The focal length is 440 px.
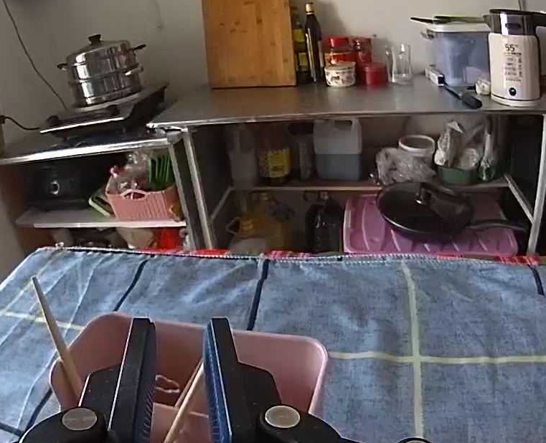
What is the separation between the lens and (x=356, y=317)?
1.429ft

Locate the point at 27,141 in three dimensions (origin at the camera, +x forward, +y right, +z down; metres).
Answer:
(1.342, -0.837, -0.284)

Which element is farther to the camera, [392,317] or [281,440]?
[392,317]

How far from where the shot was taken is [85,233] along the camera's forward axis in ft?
5.088

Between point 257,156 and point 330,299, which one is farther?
point 257,156

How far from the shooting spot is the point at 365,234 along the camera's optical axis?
51.49 inches

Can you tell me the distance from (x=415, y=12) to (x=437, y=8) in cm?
8.1

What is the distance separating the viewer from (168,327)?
9.87 inches

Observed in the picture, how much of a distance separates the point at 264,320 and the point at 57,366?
25.1 cm

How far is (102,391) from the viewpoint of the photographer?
0.085 m

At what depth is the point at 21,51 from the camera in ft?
4.501

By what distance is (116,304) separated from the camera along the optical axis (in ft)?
1.598

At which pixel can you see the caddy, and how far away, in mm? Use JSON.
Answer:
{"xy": [305, 365], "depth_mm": 231}

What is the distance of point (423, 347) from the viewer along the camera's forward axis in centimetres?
39.0

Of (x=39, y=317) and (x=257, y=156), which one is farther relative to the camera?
(x=257, y=156)

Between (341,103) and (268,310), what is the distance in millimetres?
833

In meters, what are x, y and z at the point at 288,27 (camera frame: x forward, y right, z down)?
(1.335, 0.070, -0.621)

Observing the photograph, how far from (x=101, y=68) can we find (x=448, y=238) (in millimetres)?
1141
